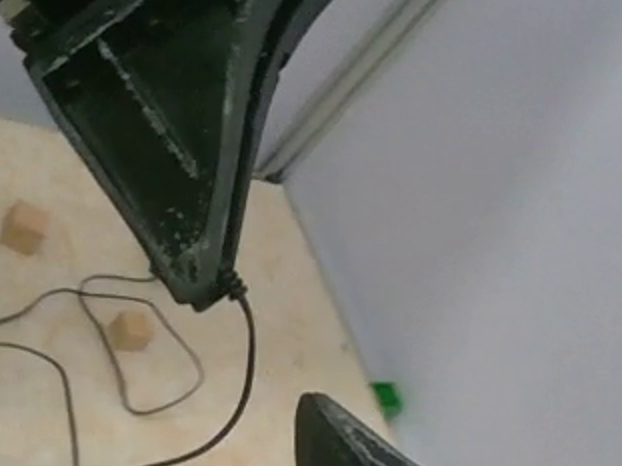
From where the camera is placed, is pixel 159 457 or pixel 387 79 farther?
pixel 387 79

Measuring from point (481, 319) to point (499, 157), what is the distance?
0.159 m

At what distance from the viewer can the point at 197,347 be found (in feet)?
2.569

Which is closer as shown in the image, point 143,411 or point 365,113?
point 143,411

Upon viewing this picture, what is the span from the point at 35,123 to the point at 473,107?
17.91 inches

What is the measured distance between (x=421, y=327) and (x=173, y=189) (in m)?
0.701

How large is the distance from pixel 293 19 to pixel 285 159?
2.733 feet

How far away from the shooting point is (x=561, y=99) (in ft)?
2.801

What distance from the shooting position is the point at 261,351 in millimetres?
840

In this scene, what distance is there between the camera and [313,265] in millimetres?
996

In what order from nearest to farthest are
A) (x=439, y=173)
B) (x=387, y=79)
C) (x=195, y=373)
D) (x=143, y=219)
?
(x=143, y=219) → (x=195, y=373) → (x=439, y=173) → (x=387, y=79)

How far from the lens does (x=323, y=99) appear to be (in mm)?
1051

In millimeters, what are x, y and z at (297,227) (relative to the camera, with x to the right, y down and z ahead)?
(-20, -6, 1029)

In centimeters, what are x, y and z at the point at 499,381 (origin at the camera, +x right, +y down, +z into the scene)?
(17.3, 14.1, 85.1)

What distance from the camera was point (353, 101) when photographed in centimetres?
104.1

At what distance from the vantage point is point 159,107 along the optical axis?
25.2cm

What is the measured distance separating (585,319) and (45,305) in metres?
0.470

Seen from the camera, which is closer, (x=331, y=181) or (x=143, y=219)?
(x=143, y=219)

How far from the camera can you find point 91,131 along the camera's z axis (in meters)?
0.252

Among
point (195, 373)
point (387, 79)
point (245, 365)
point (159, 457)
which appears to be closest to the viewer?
point (159, 457)

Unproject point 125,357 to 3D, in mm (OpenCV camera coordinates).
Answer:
(-159, 105, 718)

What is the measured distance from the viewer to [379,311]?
0.969 metres

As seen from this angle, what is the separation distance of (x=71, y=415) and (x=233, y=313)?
0.789 feet
